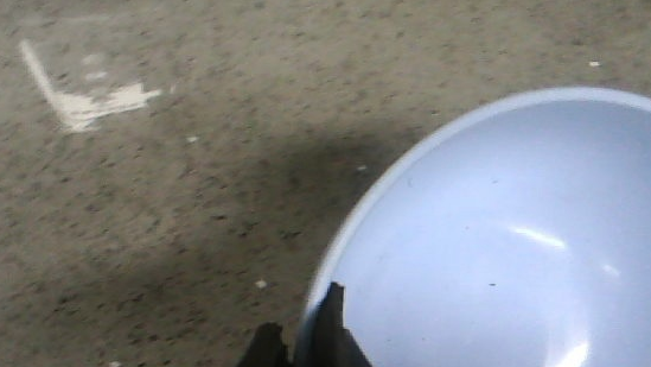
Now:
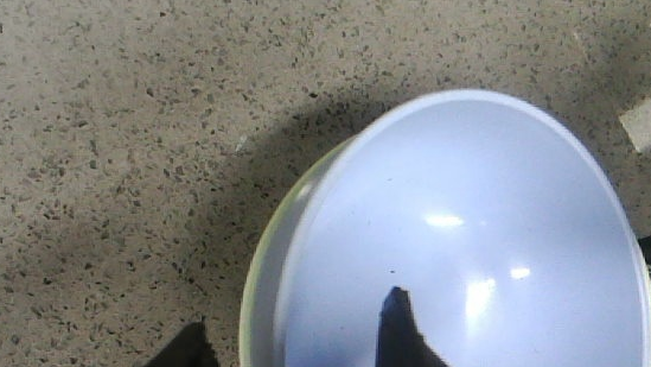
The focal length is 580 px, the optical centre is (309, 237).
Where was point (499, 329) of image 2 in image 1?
out of view
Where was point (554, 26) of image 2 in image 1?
out of view
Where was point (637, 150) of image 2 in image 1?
out of view
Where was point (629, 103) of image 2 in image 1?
out of view
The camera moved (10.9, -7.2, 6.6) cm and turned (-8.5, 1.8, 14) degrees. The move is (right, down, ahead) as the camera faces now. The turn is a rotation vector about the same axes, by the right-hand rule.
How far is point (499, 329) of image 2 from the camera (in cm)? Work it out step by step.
Match in image 1: out of view, so can't triangulate
Depth ~ 21.6 cm
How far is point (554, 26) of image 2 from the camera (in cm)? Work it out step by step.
Match in image 1: out of view, so can't triangulate
Depth ~ 25.2 cm
